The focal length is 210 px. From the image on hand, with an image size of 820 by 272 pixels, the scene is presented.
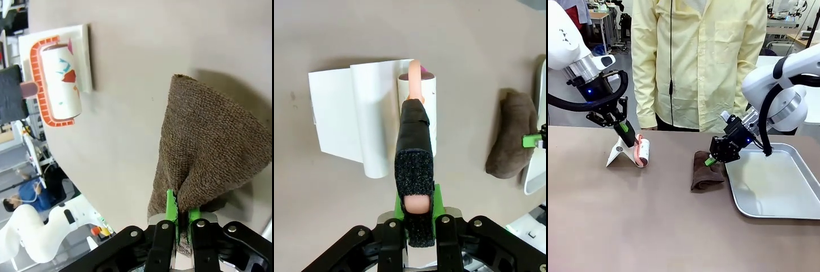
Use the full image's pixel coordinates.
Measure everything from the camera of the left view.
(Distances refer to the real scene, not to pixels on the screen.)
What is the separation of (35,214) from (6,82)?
23.62 inches

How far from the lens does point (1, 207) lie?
3.207 meters

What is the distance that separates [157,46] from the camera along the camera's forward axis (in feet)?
0.597

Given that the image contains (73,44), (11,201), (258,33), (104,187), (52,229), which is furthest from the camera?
(11,201)

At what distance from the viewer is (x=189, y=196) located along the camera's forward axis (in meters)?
0.114

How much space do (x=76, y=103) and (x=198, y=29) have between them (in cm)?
19.4

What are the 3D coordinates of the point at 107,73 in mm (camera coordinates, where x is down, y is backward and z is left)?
(-83, -264, 38)

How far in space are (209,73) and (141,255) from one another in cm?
13.4

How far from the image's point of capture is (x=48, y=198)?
240.3 cm

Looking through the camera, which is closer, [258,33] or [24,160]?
[258,33]

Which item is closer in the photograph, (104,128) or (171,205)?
(171,205)

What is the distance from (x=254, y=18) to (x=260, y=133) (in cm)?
8.0

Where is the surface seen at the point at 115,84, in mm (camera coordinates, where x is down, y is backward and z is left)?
(-65, -257, 26)

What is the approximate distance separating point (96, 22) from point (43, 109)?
0.464 feet

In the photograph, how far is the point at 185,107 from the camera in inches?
4.68

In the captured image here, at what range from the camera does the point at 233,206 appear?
0.545ft

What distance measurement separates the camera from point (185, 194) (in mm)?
116

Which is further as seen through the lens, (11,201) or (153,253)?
(11,201)

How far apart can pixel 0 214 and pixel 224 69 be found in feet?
13.719

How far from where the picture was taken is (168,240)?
85 mm

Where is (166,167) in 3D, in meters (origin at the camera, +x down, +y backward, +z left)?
(0.021, -0.136, -0.021)

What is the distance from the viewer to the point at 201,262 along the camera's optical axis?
6.9cm

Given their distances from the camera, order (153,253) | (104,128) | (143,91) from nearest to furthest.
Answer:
(153,253) → (143,91) → (104,128)
